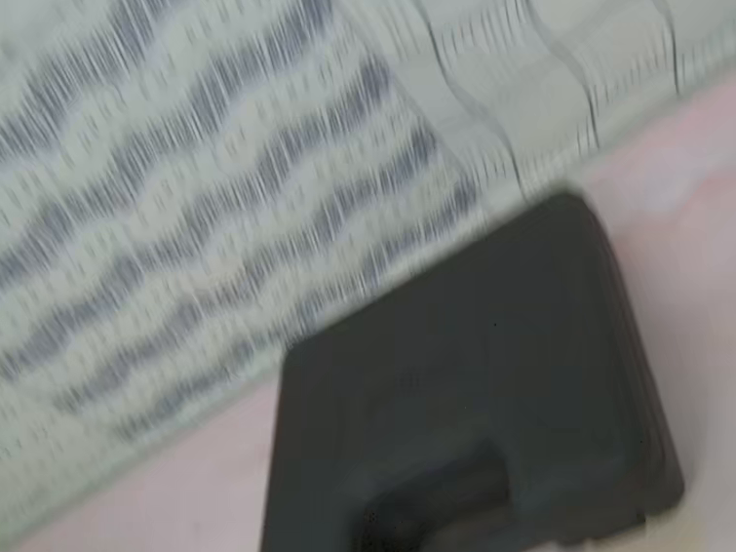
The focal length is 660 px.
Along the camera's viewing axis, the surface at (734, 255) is 14.5 inches out.
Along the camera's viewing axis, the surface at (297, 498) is 15.7 inches out.
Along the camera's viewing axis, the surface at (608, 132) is 19.4 inches out.
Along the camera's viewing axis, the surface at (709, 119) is 18.0 inches out.
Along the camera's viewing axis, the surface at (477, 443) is 12.9 inches out.
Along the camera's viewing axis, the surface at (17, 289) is 22.5 inches out.
